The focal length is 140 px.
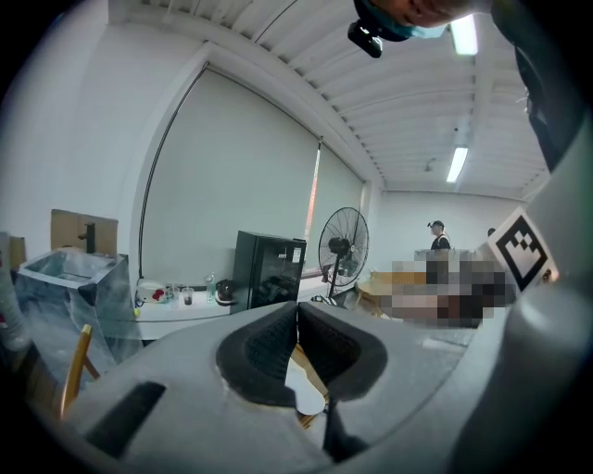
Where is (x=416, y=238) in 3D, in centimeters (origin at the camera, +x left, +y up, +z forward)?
(-313.4, -13.6, 300.6)

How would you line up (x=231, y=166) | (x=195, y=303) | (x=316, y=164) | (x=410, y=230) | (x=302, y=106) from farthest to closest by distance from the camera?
(x=410, y=230) → (x=316, y=164) → (x=302, y=106) → (x=231, y=166) → (x=195, y=303)

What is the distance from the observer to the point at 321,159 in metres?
2.013

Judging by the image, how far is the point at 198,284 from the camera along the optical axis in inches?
42.21

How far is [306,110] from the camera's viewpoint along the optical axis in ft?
4.754

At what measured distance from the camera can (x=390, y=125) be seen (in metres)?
1.634

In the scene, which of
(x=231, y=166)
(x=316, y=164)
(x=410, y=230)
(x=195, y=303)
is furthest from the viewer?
(x=410, y=230)

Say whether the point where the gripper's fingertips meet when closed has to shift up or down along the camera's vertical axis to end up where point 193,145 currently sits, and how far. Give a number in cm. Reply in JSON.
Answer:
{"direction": "up", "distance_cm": 79.1}

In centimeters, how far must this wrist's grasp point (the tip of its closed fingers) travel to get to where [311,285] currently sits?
198.2

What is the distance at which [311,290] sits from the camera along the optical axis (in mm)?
1829

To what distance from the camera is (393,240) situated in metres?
3.406

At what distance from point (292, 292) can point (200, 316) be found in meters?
0.799

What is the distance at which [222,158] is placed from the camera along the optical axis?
1.094m

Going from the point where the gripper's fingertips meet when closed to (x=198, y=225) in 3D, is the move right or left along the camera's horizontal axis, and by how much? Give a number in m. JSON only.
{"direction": "left", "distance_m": 0.835}

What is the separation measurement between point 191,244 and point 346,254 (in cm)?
145.1

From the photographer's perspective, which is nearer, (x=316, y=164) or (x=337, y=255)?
(x=337, y=255)

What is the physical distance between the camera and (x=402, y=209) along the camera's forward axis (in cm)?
329.9

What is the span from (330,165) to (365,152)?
1054 millimetres

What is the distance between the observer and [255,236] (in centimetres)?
80.4

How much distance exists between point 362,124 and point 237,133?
1956 millimetres

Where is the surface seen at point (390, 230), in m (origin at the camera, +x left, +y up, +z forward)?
(-2.621, 0.089, 3.484)

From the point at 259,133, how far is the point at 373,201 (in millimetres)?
3069

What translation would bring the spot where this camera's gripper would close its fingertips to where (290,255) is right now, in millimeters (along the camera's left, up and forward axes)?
(50, -102, 830)

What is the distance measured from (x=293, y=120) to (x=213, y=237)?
172.4cm

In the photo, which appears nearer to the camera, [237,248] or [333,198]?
[237,248]

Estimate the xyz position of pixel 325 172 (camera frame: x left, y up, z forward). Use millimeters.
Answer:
(-462, 970, 2106)

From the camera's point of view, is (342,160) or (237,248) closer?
(237,248)
